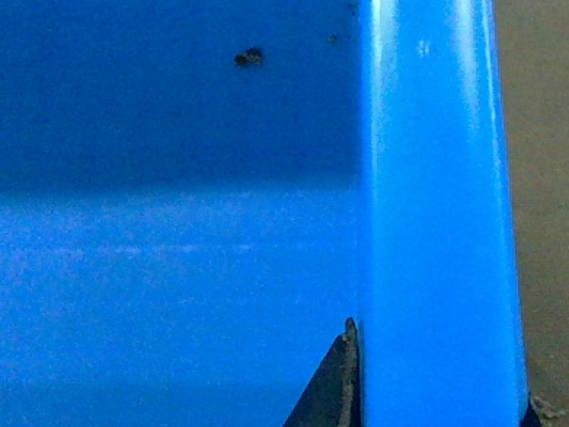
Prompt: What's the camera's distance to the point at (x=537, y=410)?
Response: The camera is 7.4 cm from the point at (x=537, y=410).

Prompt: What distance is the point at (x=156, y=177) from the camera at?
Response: The camera is 24.4 cm from the point at (x=156, y=177).

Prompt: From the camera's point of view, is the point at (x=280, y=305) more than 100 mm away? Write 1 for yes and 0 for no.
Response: 1

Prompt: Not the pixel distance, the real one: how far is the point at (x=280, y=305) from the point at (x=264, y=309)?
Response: Somewhere around 0.6 cm.

